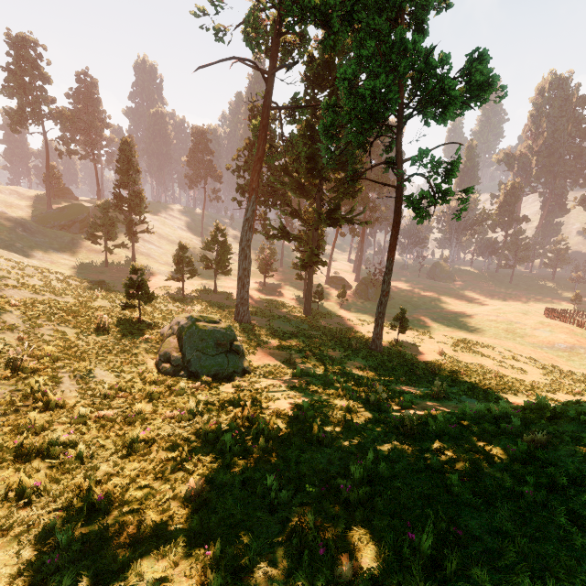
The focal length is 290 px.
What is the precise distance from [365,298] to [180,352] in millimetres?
44032

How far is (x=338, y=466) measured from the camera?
591 cm

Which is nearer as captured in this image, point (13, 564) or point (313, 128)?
point (13, 564)

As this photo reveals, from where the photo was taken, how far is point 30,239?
37.7 metres

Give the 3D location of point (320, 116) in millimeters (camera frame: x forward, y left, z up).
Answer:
(32781, -3022, 19720)

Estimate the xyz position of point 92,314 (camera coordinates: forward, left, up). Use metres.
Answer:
(16.84, 11.50, -1.24)

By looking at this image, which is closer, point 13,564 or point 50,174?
point 13,564

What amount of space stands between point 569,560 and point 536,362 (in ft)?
107

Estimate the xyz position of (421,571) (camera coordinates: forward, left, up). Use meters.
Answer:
(3.44, -1.51, -3.27)

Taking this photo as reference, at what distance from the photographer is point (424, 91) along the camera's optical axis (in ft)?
59.2

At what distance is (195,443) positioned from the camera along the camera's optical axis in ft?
22.5

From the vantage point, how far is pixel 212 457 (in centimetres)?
629

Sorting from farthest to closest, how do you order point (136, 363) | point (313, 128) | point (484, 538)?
point (313, 128) > point (136, 363) > point (484, 538)

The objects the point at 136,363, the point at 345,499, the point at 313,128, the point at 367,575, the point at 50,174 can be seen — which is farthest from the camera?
the point at 50,174

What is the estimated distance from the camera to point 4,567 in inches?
152

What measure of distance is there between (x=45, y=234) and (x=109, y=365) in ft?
136

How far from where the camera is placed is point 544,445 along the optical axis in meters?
5.34

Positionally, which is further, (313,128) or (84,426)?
(313,128)

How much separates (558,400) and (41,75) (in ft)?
222

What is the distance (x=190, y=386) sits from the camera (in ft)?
36.4

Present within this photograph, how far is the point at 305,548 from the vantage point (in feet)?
12.8

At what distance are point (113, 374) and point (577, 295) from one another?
76.7 m

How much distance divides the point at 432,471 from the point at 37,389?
10289mm
